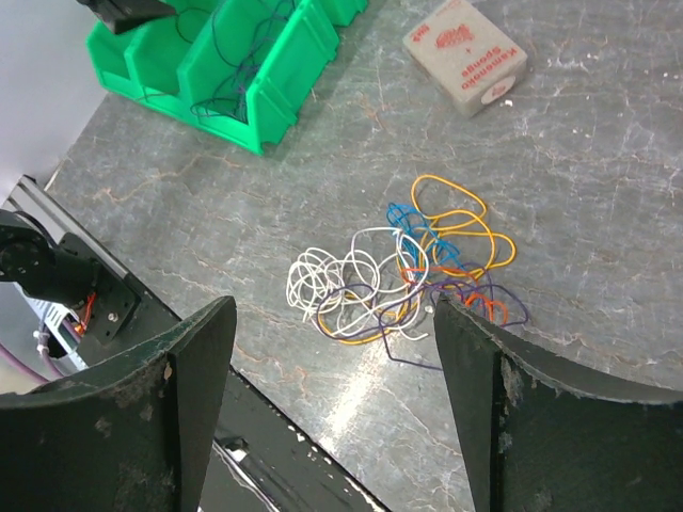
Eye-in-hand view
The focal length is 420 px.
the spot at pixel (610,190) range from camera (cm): 32.2
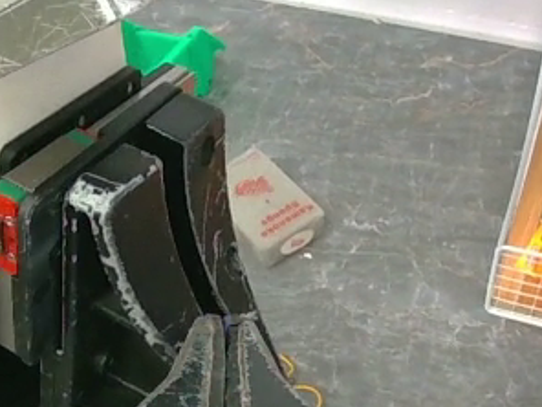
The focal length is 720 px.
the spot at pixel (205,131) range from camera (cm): 17.1
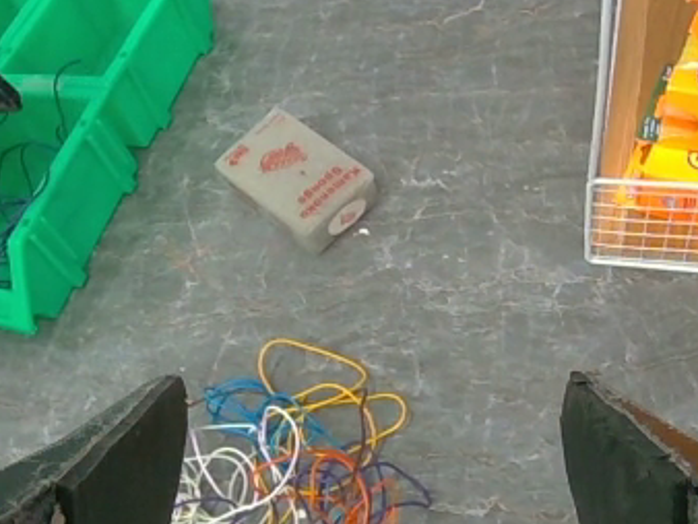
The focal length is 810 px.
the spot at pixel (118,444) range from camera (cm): 11.2
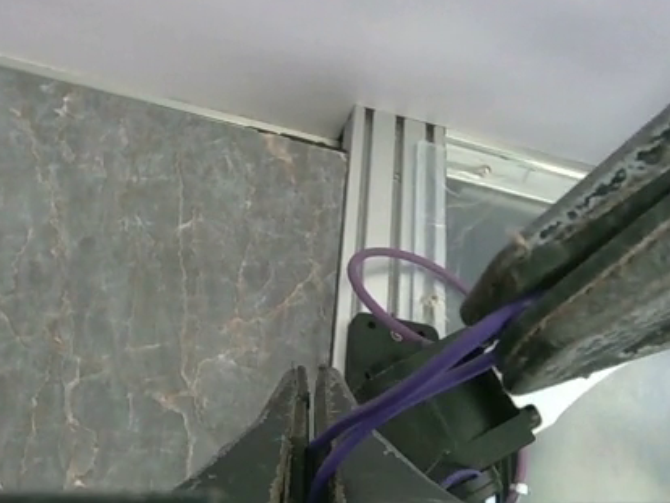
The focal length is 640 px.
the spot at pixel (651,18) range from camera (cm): 49.1
